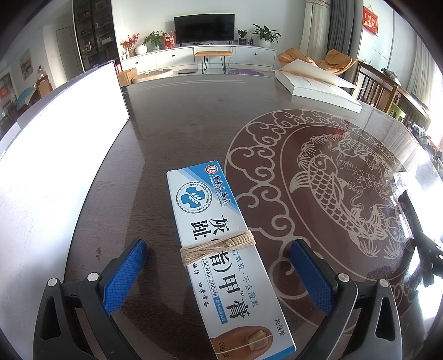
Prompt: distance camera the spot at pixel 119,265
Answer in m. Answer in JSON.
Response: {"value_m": 0.074}

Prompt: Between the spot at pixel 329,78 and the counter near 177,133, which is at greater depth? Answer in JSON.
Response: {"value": "spot at pixel 329,78"}

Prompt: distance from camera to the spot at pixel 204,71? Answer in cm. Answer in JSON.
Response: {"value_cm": 193.6}

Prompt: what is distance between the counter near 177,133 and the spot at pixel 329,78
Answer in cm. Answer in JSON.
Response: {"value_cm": 40.1}

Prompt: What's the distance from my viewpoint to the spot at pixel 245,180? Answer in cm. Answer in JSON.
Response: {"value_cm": 15.0}

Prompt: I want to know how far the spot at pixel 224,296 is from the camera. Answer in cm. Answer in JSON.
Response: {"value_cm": 7.1}

